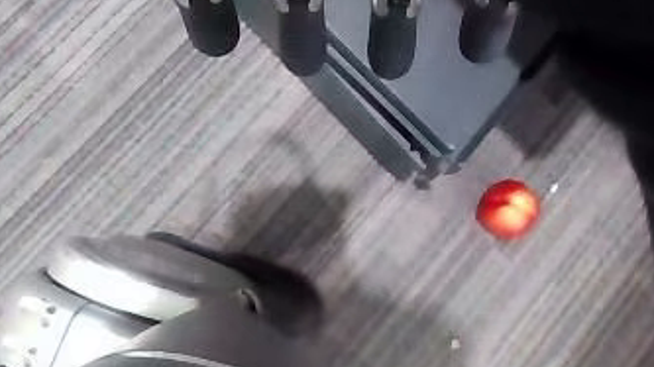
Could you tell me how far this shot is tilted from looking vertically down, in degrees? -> ~9 degrees
